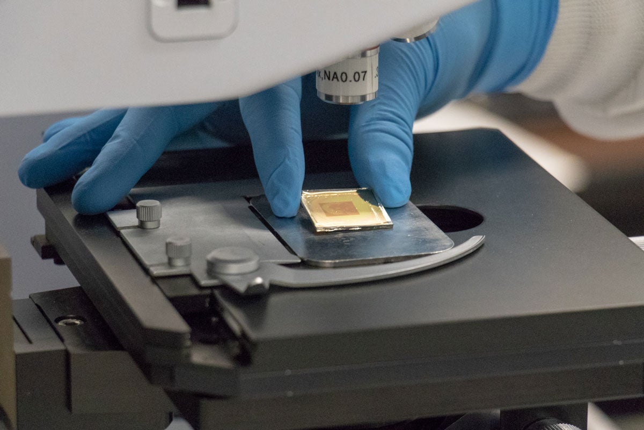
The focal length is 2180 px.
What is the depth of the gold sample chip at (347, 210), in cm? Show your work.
Endpoints: (306, 211), (384, 208)
Actual span ≈ 2.5 cm
Span in pixels = √((384 − 306)² + (211 − 208)²) = 78 px
Depth = focal length × actual span / span in pixels = 2180 × 2.5 / 78 = 69.9 cm
